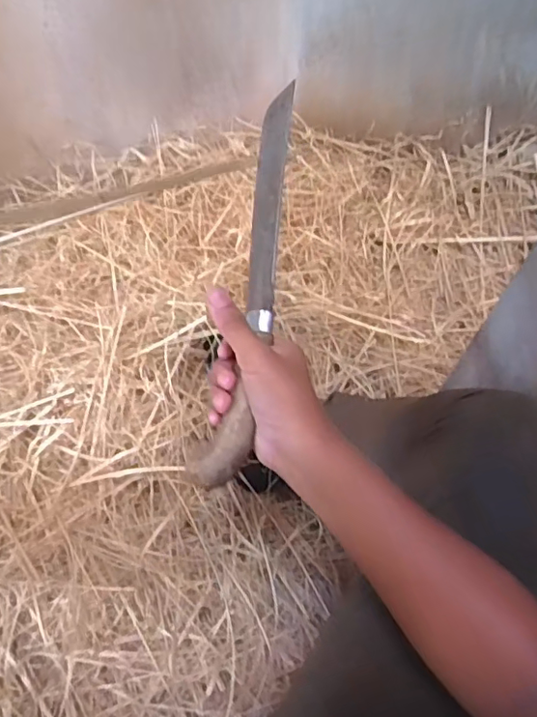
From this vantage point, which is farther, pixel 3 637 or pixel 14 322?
pixel 14 322

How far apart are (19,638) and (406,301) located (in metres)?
0.764

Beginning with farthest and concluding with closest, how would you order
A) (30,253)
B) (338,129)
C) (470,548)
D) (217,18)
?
(338,129)
(30,253)
(217,18)
(470,548)

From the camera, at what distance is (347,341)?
90.8cm

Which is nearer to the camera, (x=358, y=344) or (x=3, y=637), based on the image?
(x=3, y=637)

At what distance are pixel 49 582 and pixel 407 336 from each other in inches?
25.02

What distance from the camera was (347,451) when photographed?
0.401m

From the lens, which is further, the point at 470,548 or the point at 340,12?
the point at 340,12

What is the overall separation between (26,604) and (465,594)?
0.589 meters

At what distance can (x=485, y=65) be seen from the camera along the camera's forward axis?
38.83 inches

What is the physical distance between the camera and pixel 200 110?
91.7 cm

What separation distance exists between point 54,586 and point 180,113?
72.4 centimetres

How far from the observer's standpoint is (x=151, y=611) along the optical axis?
2.340 ft

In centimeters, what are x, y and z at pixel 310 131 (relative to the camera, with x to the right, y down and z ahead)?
(7.0, -37.7, 94.3)

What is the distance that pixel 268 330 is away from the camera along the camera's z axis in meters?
0.454

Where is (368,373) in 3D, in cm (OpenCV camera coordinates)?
(15.9, 2.4, 90.2)

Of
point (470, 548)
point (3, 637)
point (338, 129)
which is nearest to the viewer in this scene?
point (470, 548)

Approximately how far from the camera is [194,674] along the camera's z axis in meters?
0.687

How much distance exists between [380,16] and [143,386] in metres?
0.659

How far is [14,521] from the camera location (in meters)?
0.783

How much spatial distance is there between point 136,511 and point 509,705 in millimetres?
506

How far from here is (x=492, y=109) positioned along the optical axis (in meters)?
1.051

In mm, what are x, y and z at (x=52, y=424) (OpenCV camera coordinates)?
(-298, 91, 784)
